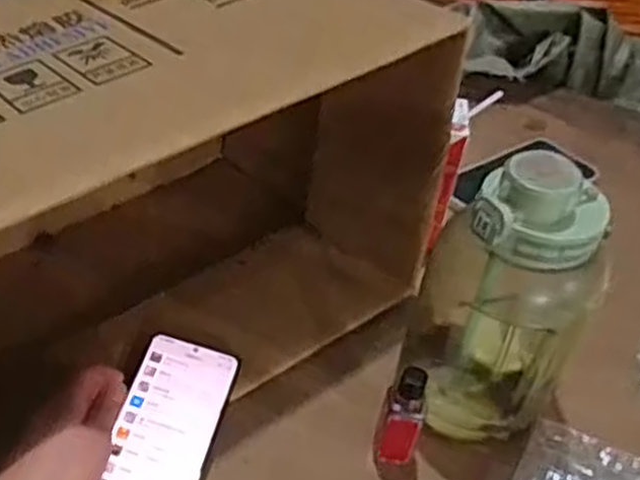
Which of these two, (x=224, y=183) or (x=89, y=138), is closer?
(x=89, y=138)

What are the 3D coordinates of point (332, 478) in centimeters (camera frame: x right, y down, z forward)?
(0.8, 17.5, 56.4)

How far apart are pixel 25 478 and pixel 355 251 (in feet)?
1.363

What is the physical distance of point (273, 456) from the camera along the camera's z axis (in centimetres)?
56.7

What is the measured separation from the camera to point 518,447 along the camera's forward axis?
0.603 m

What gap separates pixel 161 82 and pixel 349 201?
29.2 cm

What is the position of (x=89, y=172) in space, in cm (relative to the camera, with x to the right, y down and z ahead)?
(-12.8, -3.8, 41.5)

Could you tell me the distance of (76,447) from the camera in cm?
44.9

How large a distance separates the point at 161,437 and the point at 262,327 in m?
0.141

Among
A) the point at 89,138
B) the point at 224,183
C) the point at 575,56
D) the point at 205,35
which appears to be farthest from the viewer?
the point at 575,56

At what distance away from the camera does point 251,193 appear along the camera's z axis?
760 millimetres

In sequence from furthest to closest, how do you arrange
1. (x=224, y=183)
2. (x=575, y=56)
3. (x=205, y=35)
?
(x=575, y=56) > (x=224, y=183) > (x=205, y=35)

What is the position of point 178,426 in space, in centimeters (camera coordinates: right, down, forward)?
(-10.6, 14.0, 56.0)

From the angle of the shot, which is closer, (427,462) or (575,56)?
(427,462)

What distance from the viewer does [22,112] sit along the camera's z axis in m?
0.459

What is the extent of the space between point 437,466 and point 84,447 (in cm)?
27.5

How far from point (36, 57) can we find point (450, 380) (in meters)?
0.385

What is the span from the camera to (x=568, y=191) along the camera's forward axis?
0.496 meters

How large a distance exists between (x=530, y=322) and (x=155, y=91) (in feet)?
0.921

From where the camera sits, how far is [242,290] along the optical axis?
66.7cm

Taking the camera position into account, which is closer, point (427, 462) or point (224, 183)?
point (427, 462)

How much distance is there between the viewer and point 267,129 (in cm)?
73.5

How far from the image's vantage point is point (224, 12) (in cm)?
57.4
